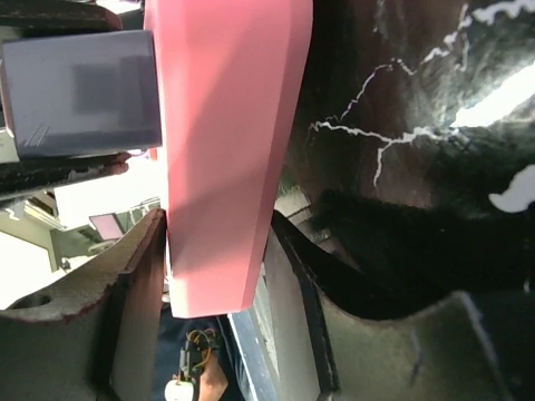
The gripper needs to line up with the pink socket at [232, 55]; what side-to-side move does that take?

right 0.4 centimeters

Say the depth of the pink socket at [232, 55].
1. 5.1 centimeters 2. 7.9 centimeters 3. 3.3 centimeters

2

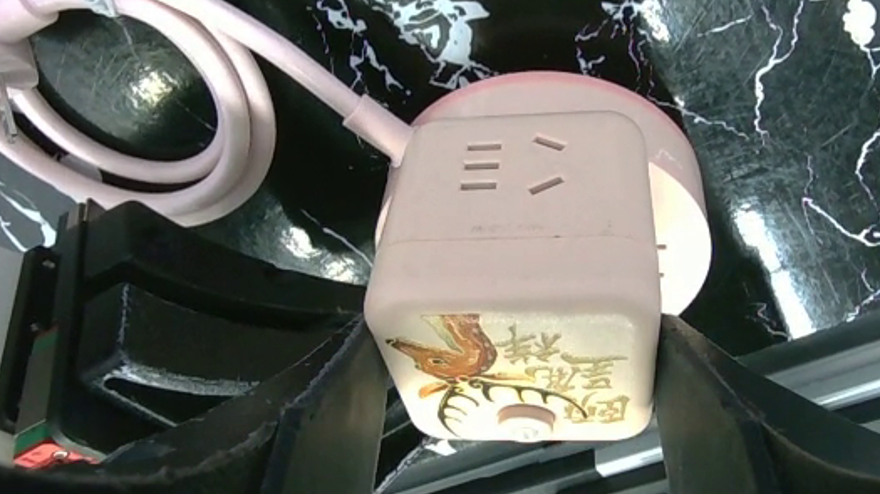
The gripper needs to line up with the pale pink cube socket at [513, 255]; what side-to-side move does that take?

left 0.1 centimeters

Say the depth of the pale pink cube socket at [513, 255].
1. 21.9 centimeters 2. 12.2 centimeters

2

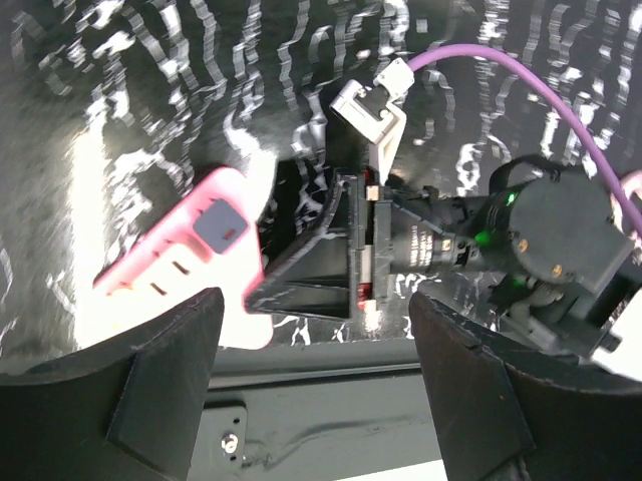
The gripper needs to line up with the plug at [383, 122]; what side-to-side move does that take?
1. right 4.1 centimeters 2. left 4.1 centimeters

1

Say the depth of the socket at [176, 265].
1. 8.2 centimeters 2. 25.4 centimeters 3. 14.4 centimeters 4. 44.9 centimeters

2

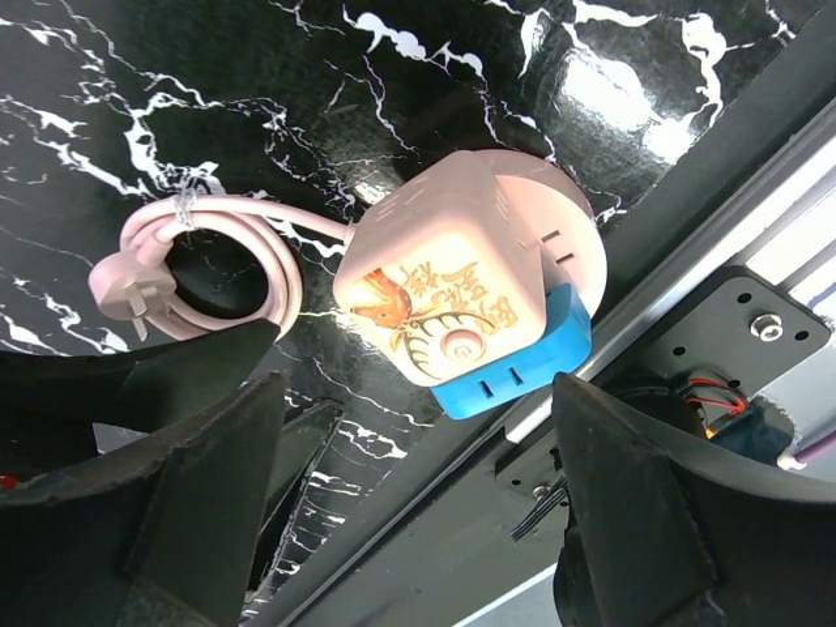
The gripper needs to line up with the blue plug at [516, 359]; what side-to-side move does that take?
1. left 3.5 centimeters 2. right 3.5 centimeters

2

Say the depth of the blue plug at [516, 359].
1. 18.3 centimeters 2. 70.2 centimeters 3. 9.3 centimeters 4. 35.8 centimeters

1

